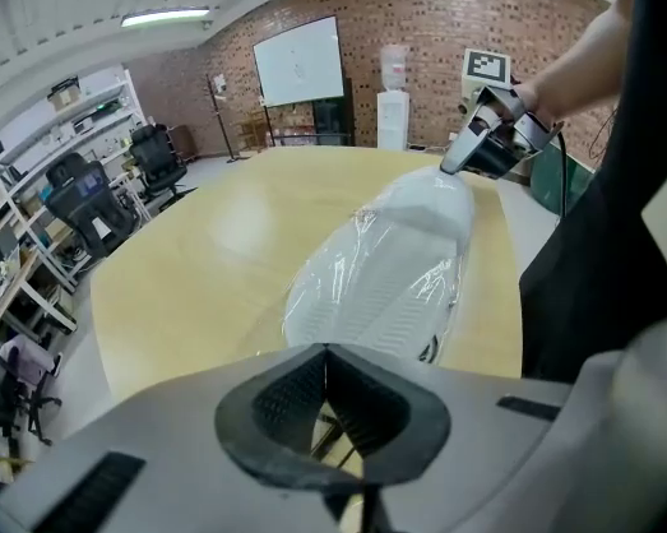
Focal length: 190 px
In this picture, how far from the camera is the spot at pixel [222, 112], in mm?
Approx. 2678mm
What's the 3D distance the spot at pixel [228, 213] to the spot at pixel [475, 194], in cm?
Approx. 39.4cm
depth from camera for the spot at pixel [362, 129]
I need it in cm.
Approx. 217.3cm
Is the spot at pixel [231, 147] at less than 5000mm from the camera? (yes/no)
Yes
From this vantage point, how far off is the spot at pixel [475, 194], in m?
Approx. 0.248m
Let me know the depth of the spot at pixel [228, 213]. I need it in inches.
Approx. 11.1in
